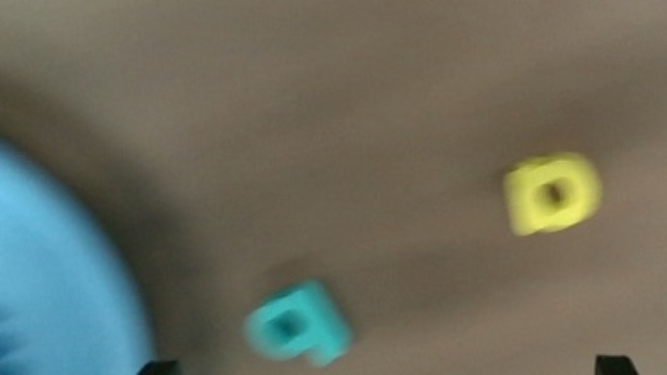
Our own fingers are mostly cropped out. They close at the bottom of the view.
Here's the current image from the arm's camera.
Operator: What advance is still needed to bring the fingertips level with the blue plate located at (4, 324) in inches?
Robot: approx. 3.4 inches
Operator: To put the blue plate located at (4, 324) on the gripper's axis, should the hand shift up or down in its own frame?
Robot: down
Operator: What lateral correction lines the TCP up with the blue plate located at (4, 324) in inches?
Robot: left by 5.9 inches
